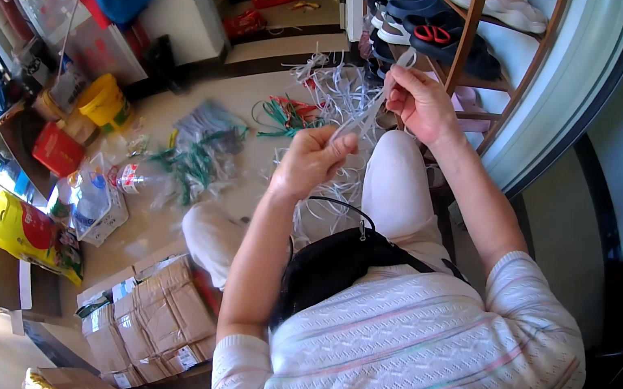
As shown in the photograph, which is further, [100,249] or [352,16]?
[352,16]

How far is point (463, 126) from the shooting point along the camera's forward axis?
57.8 cm

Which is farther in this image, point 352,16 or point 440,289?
point 352,16

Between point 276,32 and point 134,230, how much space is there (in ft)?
5.073

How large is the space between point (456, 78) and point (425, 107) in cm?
24.0

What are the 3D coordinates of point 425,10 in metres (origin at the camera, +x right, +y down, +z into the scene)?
(0.331, -0.512, 0.507)

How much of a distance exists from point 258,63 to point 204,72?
365 millimetres

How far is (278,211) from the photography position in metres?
0.294

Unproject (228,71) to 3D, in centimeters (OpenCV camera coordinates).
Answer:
(-49.7, -74.2, 131.6)

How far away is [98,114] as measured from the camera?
994 millimetres

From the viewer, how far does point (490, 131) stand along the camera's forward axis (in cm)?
54.4

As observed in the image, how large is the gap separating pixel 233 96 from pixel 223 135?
294 millimetres

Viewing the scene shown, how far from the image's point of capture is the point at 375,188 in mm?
605

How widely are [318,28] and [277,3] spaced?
0.551 metres

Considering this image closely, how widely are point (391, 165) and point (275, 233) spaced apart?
364mm

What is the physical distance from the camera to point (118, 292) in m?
0.676

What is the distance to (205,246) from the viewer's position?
18.29 inches

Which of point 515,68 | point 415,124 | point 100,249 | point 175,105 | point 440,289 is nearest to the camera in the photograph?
point 440,289

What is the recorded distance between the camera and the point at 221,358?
0.234m

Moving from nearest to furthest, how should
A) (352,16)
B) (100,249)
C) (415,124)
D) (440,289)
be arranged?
(440,289) < (415,124) < (100,249) < (352,16)

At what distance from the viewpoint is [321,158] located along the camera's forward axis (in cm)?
28.2

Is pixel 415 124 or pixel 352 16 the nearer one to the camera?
pixel 415 124

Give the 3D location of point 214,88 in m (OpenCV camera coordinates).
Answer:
(-0.579, -0.635, 1.321)
